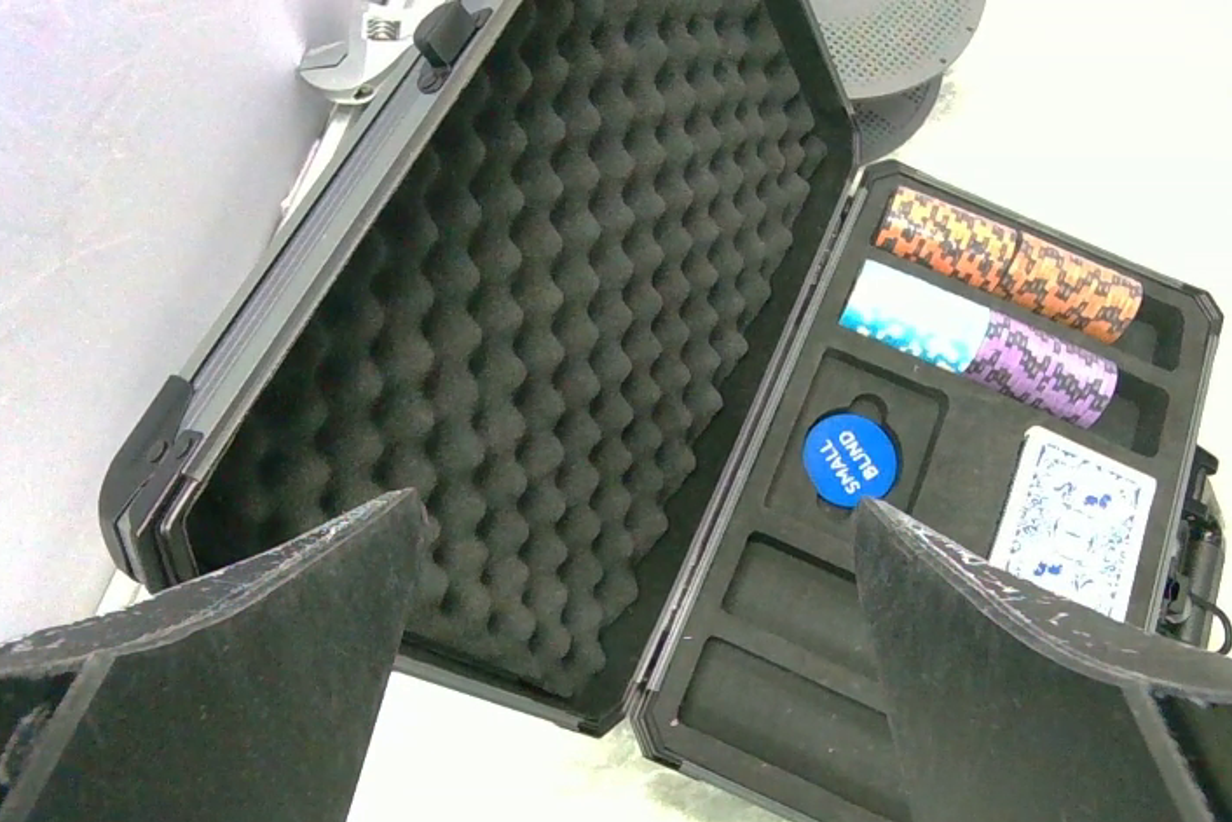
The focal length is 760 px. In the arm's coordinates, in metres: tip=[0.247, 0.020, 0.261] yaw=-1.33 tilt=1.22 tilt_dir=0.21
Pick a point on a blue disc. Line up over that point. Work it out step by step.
Blue disc: at (850, 458)
Spot straight below the gripper: (612, 606)
Gap right in the image ≈ 0.118 m
Gap up in the image ≈ 0.078 m
Image right, in the arm's axes = (cos(yaw), sin(yaw)) = (cos(-1.33), sin(-1.33)) = (0.238, -0.971)
Image up, in the arm's axes = (-sin(yaw), cos(yaw)) = (0.971, 0.238)
Move = gap right * image right + gap up * image up = 0.118 * (0.238, -0.971) + 0.078 * (0.971, 0.238) = (0.104, -0.096) m
Goal = tip + move = (0.247, 0.020) + (0.104, -0.096) = (0.351, -0.076) m
Distance to move = sqrt(0.104^2 + (-0.096)^2) = 0.142 m
Lined up before the move (within 0.02 m)? 0.142 >= 0.02, so no
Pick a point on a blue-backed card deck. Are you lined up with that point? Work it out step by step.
Blue-backed card deck: at (1072, 531)
Spot straight below the gripper: (612, 606)
Gap right in the image ≈ 0.215 m
Gap up in the image ≈ 0.039 m
Image right, in the arm's axes = (cos(yaw), sin(yaw)) = (cos(-1.33), sin(-1.33)) = (0.238, -0.971)
Image up, in the arm's axes = (-sin(yaw), cos(yaw)) = (0.971, 0.238)
Move = gap right * image right + gap up * image up = 0.215 * (0.238, -0.971) + 0.039 * (0.971, 0.238) = (0.089, -0.199) m
Goal = tip + move = (0.247, 0.020) + (0.089, -0.199) = (0.336, -0.179) m
Distance to move = sqrt(0.089^2 + (-0.199)^2) = 0.218 m
Lined up (within 0.02 m)? 0.218 >= 0.02, so no
